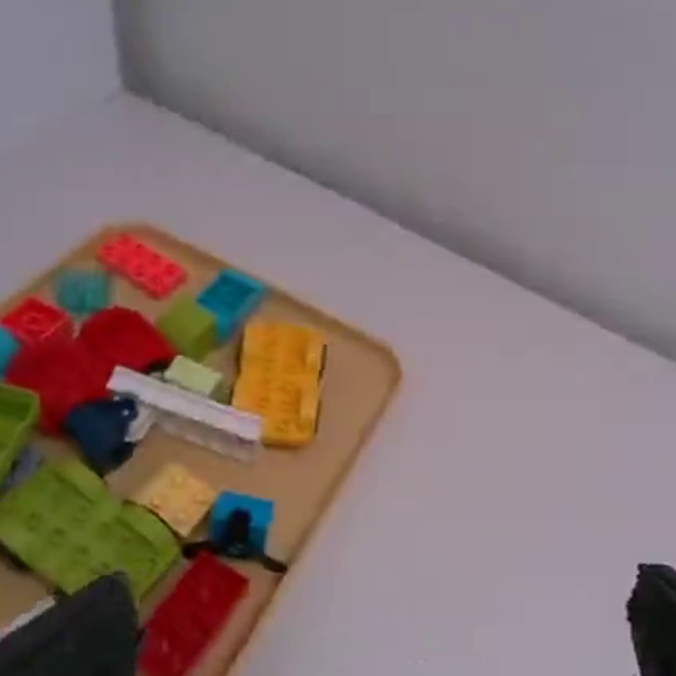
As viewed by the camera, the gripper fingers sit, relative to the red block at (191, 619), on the right.
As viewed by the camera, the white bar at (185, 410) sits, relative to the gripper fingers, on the left.
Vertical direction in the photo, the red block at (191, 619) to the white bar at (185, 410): up.
